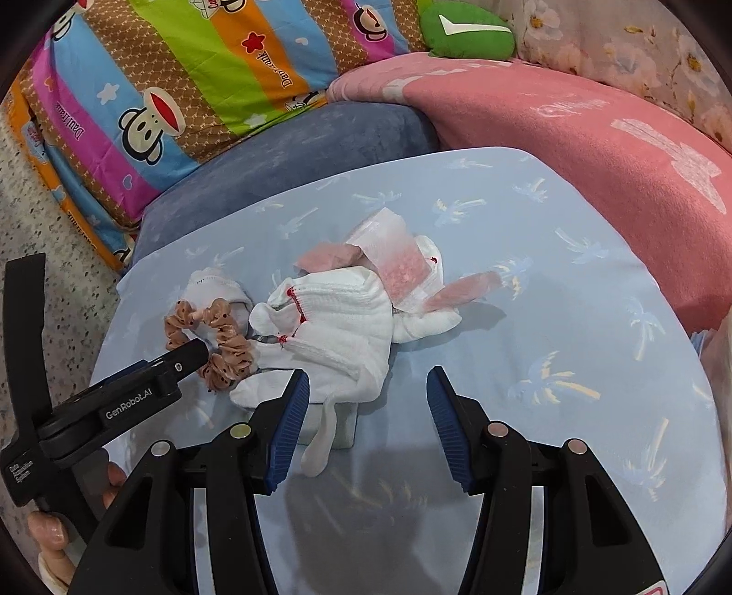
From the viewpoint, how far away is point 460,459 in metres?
0.07

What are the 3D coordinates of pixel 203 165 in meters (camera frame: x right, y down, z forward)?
(-0.475, -0.410, 0.644)

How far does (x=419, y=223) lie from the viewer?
0.24 meters

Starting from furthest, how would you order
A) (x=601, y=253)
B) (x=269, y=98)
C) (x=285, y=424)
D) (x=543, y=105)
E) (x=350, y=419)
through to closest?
(x=269, y=98) > (x=543, y=105) > (x=601, y=253) > (x=350, y=419) > (x=285, y=424)

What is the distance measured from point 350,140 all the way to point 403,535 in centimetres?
58.7

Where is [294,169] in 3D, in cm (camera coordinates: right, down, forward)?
(-13.5, -25.6, 46.7)

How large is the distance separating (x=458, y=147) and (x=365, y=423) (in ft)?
1.75

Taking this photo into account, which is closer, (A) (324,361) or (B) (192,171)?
(A) (324,361)

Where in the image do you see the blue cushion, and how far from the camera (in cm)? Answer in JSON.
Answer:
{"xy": [572, 320], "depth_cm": 15.1}

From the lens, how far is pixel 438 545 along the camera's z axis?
0.10 metres

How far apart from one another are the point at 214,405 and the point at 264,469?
0.14 metres

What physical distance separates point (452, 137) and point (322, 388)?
53.6cm

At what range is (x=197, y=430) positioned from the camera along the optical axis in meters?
0.17

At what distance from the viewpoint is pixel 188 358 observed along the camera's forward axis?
0.15m

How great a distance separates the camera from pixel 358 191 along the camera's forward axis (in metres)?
0.29

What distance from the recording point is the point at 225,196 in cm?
43.8

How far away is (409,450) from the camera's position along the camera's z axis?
135mm

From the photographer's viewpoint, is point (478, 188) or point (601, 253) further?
point (478, 188)
